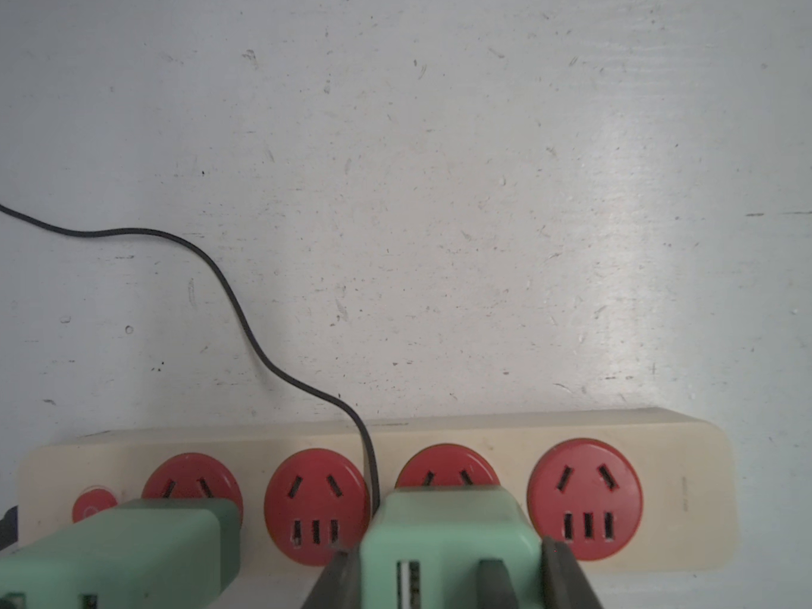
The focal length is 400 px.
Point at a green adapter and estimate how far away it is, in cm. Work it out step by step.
Location: (435, 531)
Endpoints: (361, 574), (539, 567)
Span in the image = √((539 - 361)² + (574 - 567)²) = 178 px
Real span ≈ 3.7 cm
Distance = focal length · real span / span in the image = 400 · 3.7 / 178 = 8.3 cm
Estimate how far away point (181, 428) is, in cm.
16.7
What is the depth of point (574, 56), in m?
0.16
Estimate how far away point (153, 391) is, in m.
0.17
